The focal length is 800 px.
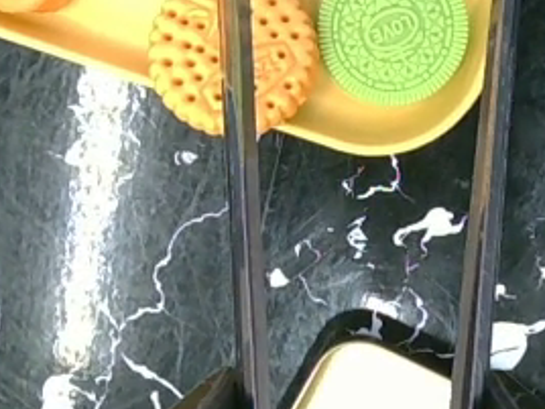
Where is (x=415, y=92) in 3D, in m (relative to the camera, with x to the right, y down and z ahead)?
(0.042, -0.033, 0.235)

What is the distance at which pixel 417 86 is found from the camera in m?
0.235

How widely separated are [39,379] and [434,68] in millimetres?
173

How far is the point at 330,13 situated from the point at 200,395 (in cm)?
14.1

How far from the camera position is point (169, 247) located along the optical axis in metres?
0.270

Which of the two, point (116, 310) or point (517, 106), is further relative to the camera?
point (116, 310)

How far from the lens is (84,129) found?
266 mm

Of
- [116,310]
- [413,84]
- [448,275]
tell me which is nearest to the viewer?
[413,84]

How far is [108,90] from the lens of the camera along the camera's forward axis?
0.860 ft

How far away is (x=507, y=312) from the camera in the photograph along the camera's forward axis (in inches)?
10.08

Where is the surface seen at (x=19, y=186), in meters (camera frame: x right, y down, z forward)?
(-0.082, -0.005, 0.273)

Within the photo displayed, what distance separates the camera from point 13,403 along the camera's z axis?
29.1 centimetres

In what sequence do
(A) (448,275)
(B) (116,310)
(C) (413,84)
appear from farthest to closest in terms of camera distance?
(B) (116,310) > (A) (448,275) > (C) (413,84)

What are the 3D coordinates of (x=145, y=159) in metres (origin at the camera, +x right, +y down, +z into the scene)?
(-0.040, -0.014, 0.265)

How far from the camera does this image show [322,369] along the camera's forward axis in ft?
0.877

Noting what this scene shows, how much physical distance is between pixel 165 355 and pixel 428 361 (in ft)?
0.297

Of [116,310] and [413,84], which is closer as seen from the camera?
[413,84]

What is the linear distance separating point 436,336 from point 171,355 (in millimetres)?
91

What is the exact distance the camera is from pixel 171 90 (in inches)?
9.11

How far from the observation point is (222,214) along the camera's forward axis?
0.869ft

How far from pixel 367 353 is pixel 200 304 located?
0.193 feet
